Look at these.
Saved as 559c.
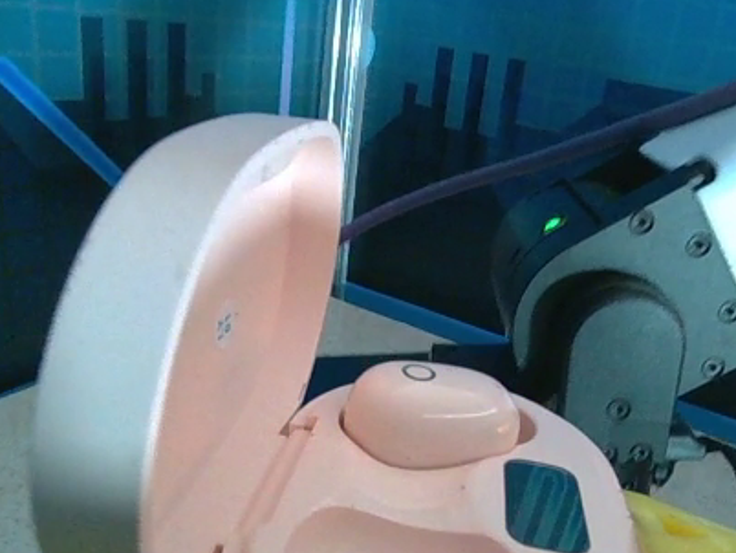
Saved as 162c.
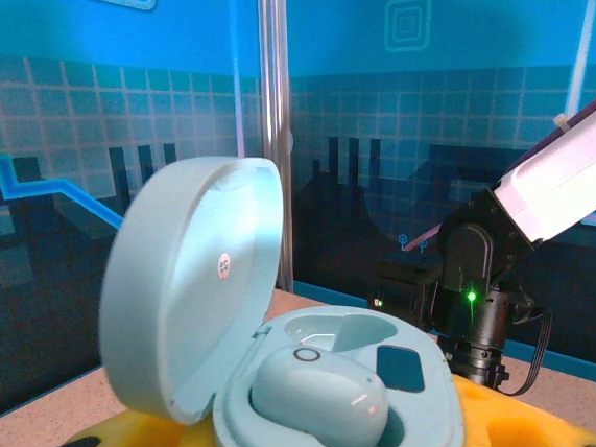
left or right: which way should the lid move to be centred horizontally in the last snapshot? Right
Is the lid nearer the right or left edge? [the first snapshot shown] Left
